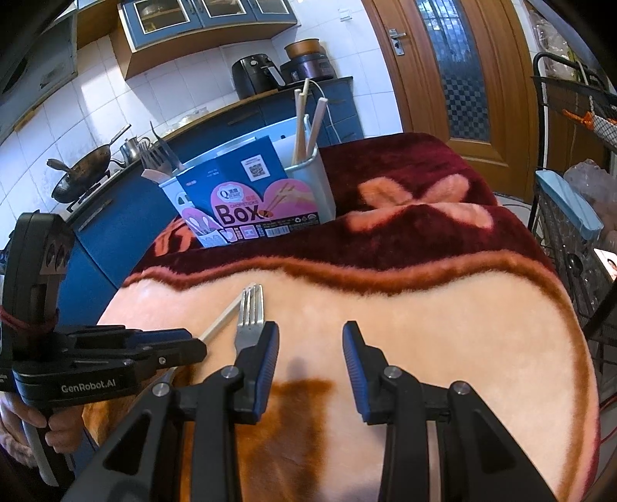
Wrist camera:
[request] Tell me how far it is between the spot at pixel (x=371, y=433) and the spot at pixel (x=125, y=186). (in centimetres)
[reply] 83.6 cm.
[request] Tell me how far it is between the spot at pixel (x=253, y=417) and the spot at pixel (x=179, y=177). (in centimetres)
[reply] 24.5 cm.
[request] Tell me how far it is between the spot at pixel (x=203, y=406) and the spot at pixel (x=342, y=370). (in centimetres)
[reply] 8.6 cm.
[request] depth of the spot at pixel (x=253, y=417)
(in centimetres)
[reply] 6.6 cm.
[request] How far is the spot at pixel (x=179, y=177) from where the picture was taken? (in centimetres)
[reply] 21.7 cm.
